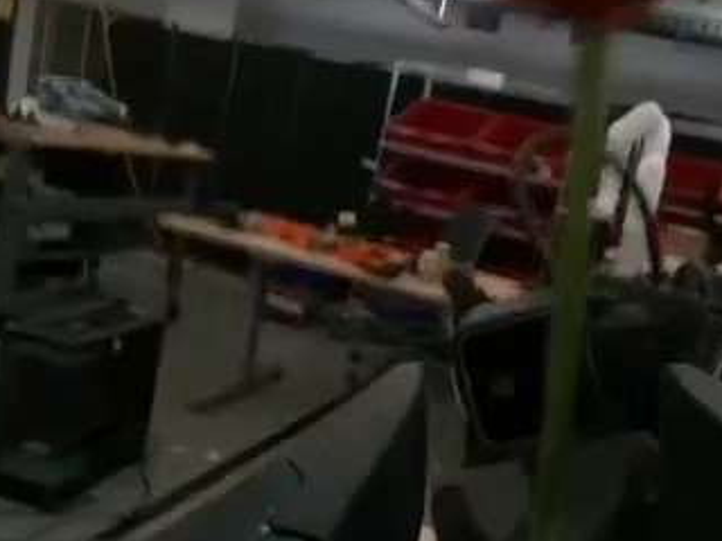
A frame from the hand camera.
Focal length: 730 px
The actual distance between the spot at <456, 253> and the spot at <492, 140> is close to 4 feet.
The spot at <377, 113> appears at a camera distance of 17 feet.
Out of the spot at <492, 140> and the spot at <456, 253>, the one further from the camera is the spot at <492, 140>.
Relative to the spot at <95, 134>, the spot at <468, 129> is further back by 2 feet.
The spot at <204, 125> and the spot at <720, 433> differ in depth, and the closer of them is the spot at <720, 433>.
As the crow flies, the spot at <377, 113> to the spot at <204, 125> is 4 feet.
